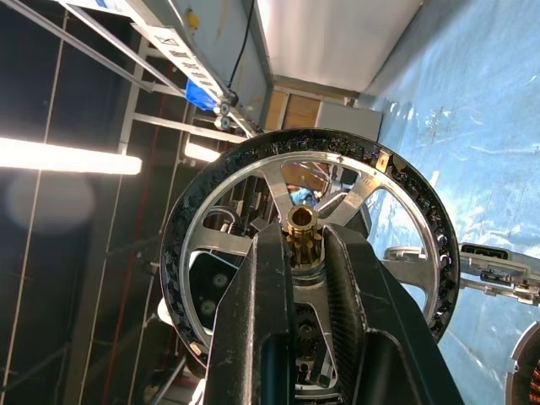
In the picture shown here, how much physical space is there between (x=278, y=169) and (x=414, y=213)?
0.05 meters

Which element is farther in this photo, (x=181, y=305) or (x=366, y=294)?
(x=181, y=305)

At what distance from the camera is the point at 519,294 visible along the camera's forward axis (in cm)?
15.3

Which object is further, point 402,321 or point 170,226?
point 170,226

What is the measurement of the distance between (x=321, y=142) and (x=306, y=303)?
0.05 meters

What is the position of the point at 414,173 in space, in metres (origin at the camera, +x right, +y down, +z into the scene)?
(0.048, -0.010, 0.108)

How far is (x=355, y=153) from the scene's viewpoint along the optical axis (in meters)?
0.11

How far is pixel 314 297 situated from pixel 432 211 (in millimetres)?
49

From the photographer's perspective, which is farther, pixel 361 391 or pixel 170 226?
pixel 170 226

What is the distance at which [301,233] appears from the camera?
0.09m

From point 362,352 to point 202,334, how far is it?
69 millimetres

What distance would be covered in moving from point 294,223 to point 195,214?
0.123 feet

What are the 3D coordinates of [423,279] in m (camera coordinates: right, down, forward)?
(0.051, 0.025, 0.107)

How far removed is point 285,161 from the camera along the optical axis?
0.359ft

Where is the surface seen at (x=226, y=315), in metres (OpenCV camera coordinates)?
(-0.008, 0.022, 0.065)

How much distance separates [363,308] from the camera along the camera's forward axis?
0.202ft

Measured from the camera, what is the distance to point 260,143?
108mm

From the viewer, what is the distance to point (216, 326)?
0.07 m

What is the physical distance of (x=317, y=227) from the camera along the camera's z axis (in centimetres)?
9.3

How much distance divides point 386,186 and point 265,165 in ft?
0.14

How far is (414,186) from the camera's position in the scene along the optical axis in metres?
0.11
